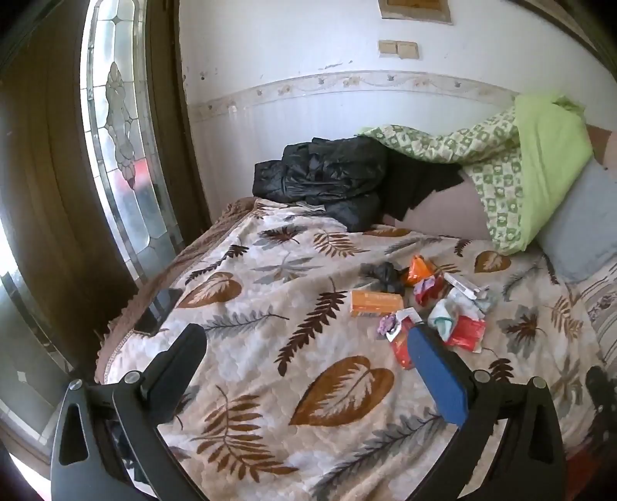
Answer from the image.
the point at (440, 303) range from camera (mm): 358
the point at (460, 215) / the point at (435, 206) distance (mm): 92
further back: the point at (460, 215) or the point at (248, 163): point at (248, 163)
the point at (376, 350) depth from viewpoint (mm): 372
